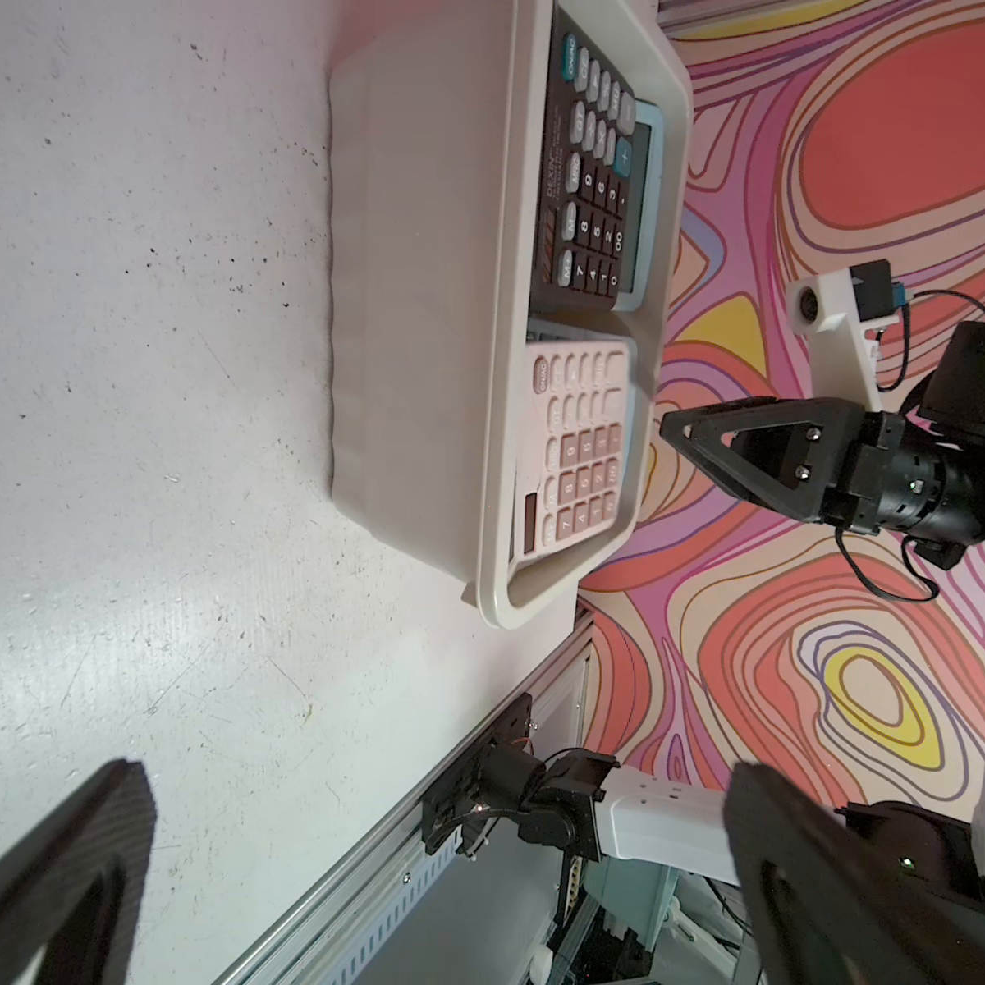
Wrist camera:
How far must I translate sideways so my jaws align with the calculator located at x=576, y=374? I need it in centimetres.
right by 6.3 cm

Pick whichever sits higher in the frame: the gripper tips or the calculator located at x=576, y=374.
the calculator located at x=576, y=374

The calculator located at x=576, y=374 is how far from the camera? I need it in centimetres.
32.2 cm

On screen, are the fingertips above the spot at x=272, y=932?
yes

